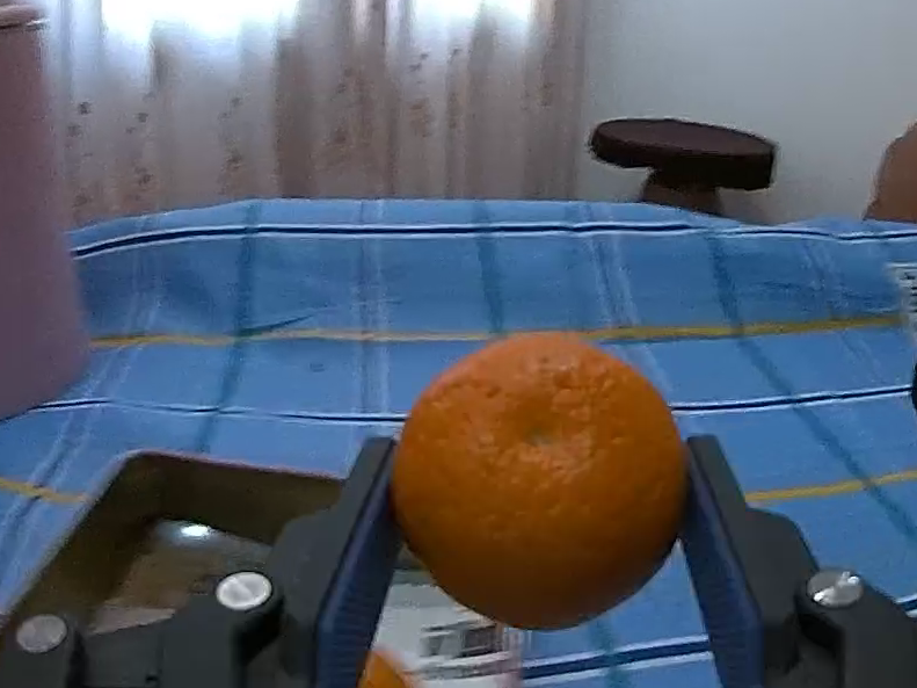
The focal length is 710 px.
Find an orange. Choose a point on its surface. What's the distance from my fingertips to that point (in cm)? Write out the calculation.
Where the fingertips would meet: at (538, 459), depth ~ 13.1 cm
Orange: at (537, 463), depth ~ 9.4 cm
Forward = object depth - fingertip depth = 9.4 - 13.1 = -3.7 cm
Right of the fingertips ~ 0.0 cm
Down from the fingertips ~ -0.9 cm
Total distance = sqrt(forward**2 + right**2 + down**2) = sqrt((-3.7)**2 + 0.0**2 + (-0.9)**2) = 3.8 cm
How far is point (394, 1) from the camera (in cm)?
154.0
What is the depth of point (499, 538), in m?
0.09
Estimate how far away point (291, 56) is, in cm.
134.3
